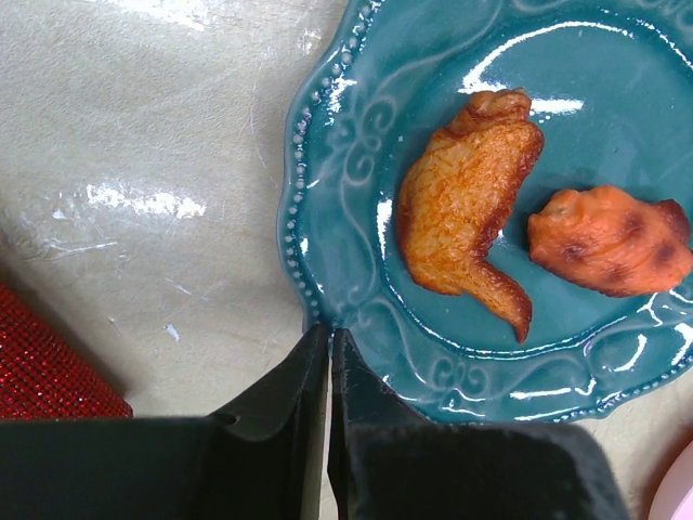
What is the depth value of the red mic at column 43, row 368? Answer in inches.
I'd estimate 5.5 in.
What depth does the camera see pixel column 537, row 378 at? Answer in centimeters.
19.2 cm from the camera.
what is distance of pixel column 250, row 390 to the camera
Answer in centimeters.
Estimated at 8.9 cm.
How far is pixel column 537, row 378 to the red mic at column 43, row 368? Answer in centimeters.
roughly 19.5 cm
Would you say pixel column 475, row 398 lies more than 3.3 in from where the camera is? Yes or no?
yes
